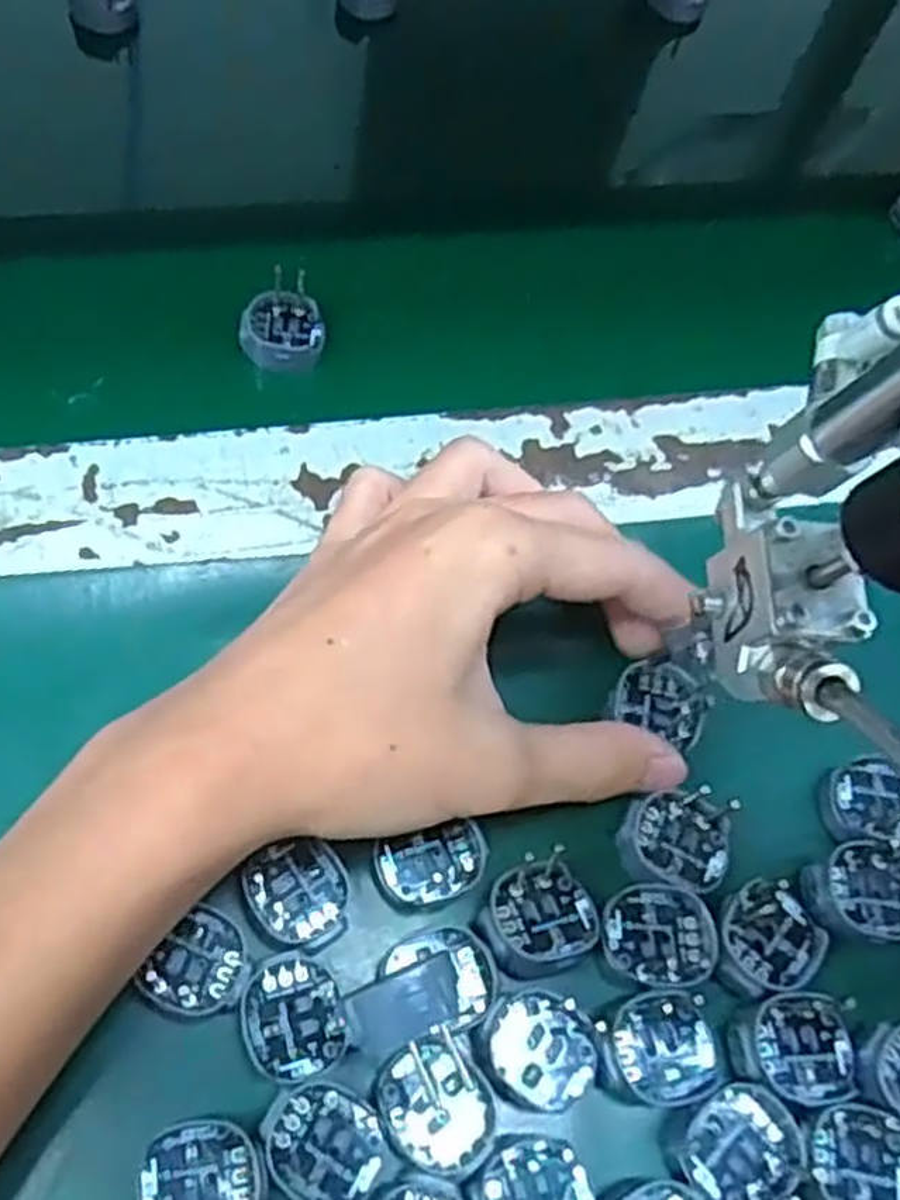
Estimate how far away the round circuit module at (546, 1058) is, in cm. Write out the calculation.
Edges: (538, 989), (538, 1112)
Physical size: about 3.0 cm
Size in pixels = 1112 - 989 = 123 px
Focal length: about 990 px
Depth = focal length * physical size / size in pixels = 990 * 3.0 / 123 = 24.1 cm
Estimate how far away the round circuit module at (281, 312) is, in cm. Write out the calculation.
Edges: (279, 263), (279, 372)
Physical size: about 3.8 cm
Size in pixels = 372 - 263 = 109 px
Depth = focal length * physical size / size in pixels = 990 * 3.8 / 109 = 34.5 cm
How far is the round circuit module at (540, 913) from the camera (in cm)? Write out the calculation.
Edges: (491, 949), (589, 891)
Physical size: about 2.8 cm
Size in pixels = sqrt((589 - 491)^2 + (949 - 891)^2) = 114 px
Depth = focal length * physical size / size in pixels = 990 * 2.8 / 114 = 24.3 cm
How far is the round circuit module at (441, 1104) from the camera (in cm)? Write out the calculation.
Edges: (402, 1047), (469, 1173)
Physical size: about 3.3 cm
Size in pixels = sqrt((469 - 402)^2 + (1173 - 1047)^2) = 143 px
Depth = focal length * physical size / size in pixels = 990 * 3.3 / 143 = 22.8 cm
